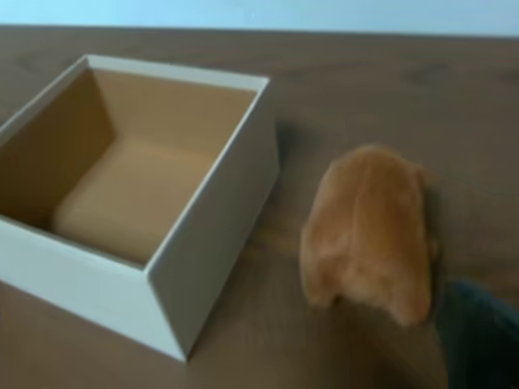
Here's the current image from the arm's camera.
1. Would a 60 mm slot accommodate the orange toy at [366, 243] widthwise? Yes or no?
no
